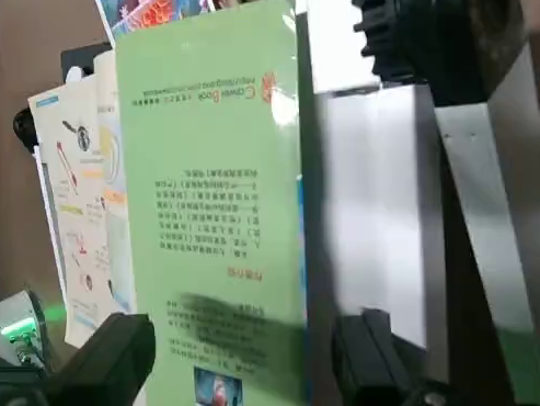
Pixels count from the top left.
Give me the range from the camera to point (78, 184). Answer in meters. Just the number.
0.351
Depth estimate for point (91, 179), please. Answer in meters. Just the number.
0.327
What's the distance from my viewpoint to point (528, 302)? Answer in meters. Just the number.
0.144
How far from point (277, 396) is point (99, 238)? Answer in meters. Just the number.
0.224
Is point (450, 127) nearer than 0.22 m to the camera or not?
Yes
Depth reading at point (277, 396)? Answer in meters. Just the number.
0.171
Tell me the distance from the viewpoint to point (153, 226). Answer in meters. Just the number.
0.191
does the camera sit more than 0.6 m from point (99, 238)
No
